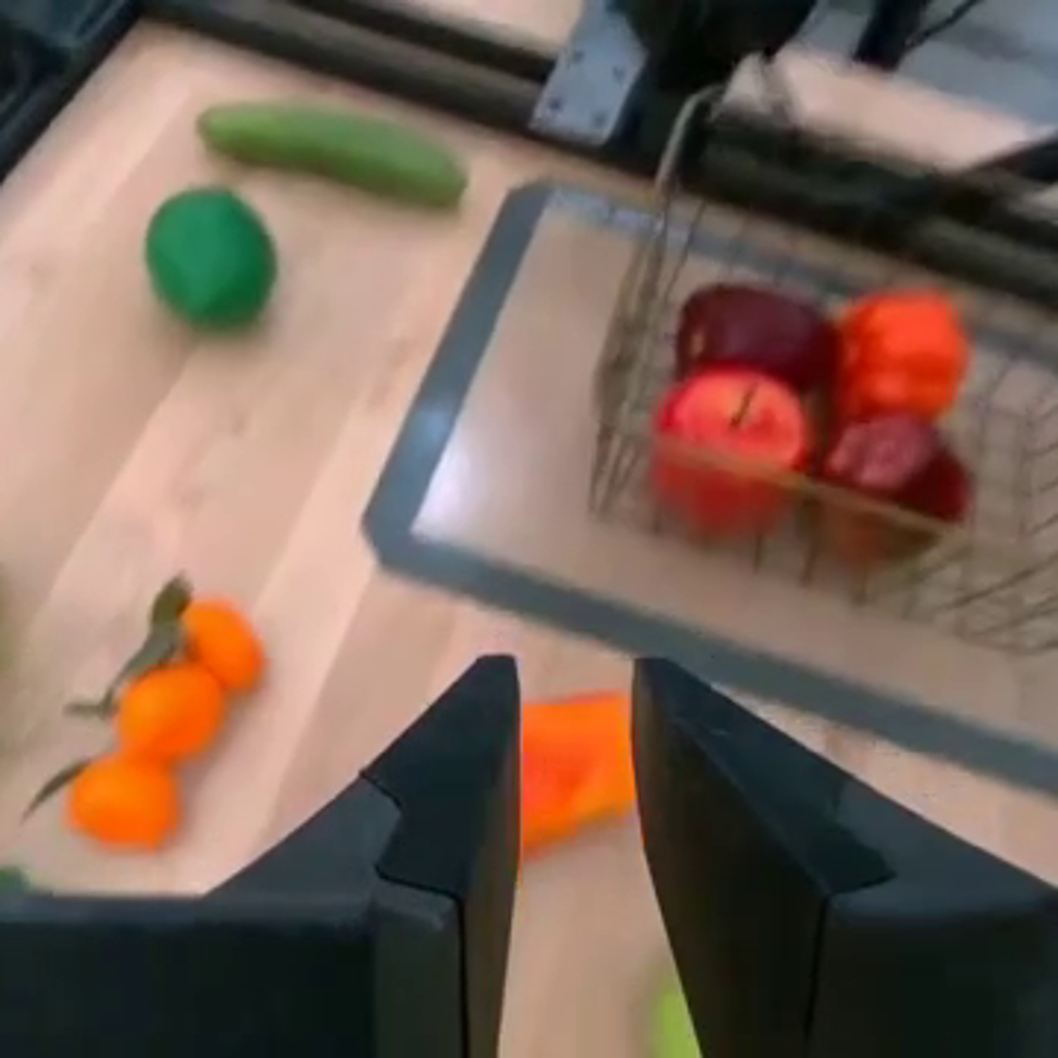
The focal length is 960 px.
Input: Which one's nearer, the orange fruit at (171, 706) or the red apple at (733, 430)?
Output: the orange fruit
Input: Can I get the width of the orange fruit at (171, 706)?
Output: 1.7 inches
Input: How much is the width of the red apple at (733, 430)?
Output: 2.8 inches
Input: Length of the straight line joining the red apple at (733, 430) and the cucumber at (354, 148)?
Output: 11.4 inches
